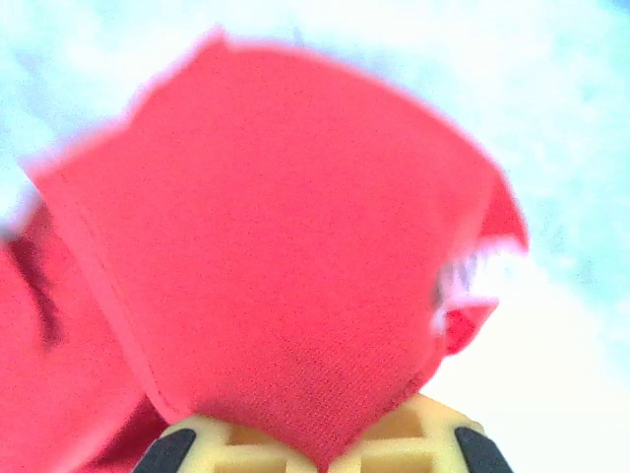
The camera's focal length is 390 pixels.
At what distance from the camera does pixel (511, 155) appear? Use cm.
approximately 27.1 centimetres
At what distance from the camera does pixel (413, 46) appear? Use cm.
approximately 28.4 centimetres
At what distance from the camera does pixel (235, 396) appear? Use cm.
approximately 7.6 centimetres
